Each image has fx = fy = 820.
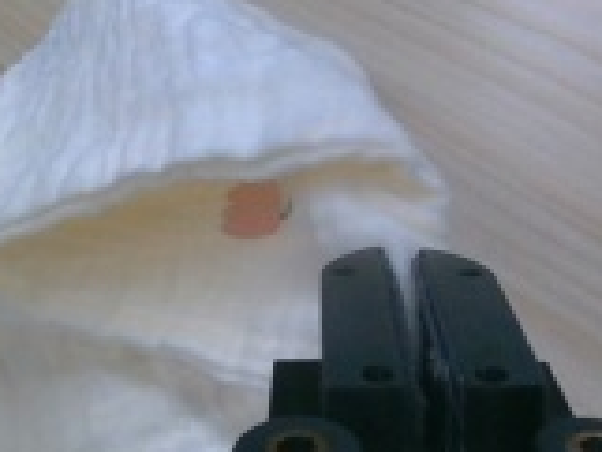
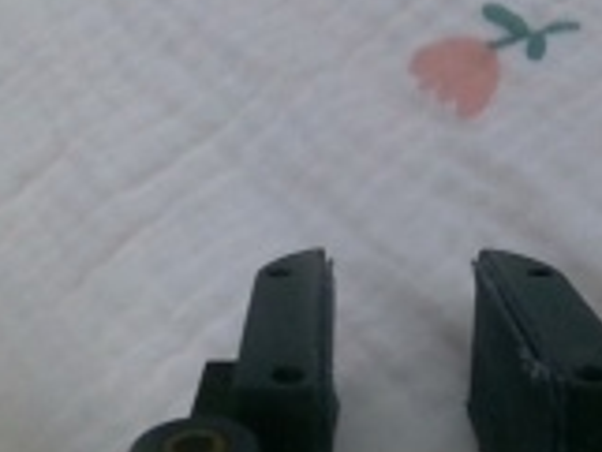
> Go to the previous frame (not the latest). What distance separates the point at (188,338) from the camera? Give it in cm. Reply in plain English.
The depth is 15.7 cm.
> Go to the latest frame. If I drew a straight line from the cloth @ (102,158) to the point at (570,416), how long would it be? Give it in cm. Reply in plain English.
Looks like 10.0 cm.
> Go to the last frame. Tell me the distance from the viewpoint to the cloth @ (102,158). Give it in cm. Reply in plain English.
Maybe 14.4 cm.
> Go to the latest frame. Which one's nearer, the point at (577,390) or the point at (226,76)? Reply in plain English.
The point at (577,390) is nearer the lens.
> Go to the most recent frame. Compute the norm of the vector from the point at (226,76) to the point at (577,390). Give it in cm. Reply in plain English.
Around 9.9 cm, point to point.
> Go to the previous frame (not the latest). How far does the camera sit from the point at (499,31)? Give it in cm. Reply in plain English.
Around 24.4 cm.
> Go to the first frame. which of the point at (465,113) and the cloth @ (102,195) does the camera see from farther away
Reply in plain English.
The point at (465,113) is further.
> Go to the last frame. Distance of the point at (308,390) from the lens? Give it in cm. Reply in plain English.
Approximately 6.9 cm.
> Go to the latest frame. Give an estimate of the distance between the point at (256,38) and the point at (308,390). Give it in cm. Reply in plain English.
I get 9.5 cm.
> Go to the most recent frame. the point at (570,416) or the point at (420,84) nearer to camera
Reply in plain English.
Should be the point at (570,416).
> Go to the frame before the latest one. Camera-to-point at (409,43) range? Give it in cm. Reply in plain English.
About 24.8 cm from the camera.
